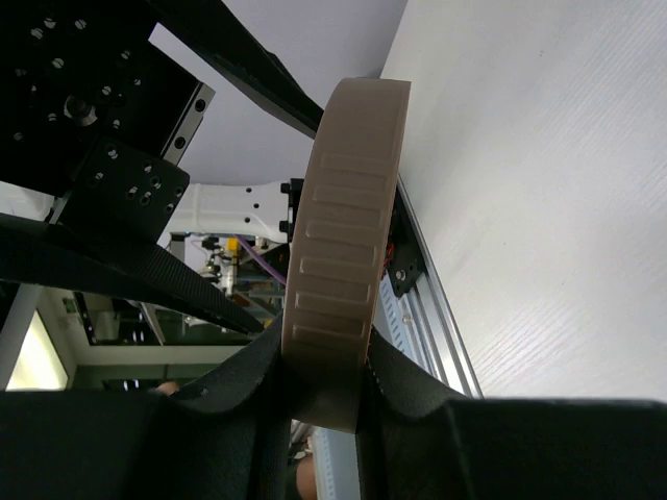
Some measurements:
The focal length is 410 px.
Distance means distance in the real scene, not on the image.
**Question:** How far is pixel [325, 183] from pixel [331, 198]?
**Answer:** Approximately 0.3 cm.

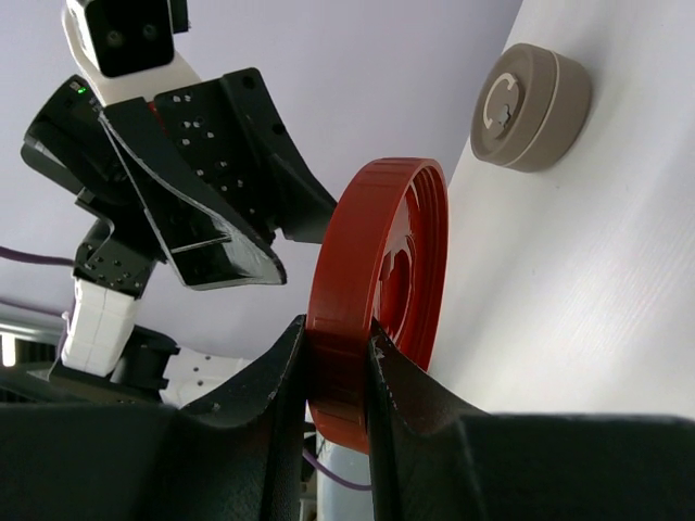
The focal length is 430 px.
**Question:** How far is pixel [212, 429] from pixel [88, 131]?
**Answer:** Approximately 29.2 cm.

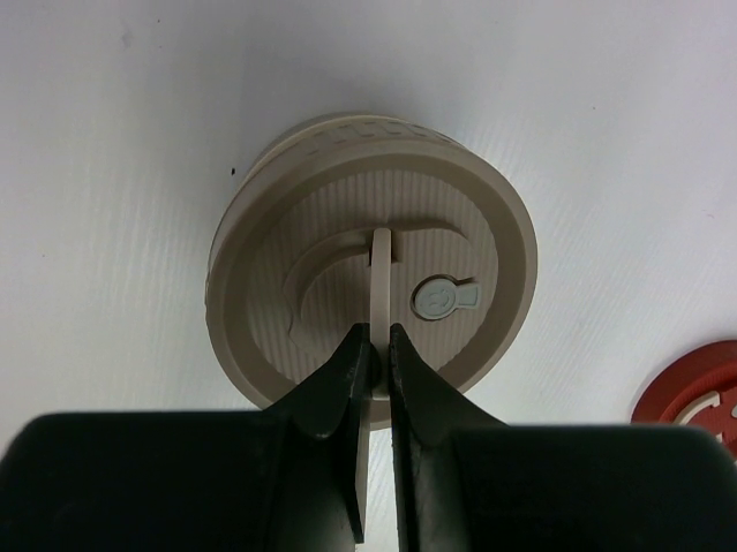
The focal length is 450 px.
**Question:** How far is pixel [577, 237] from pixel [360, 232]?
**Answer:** Approximately 16.1 cm.

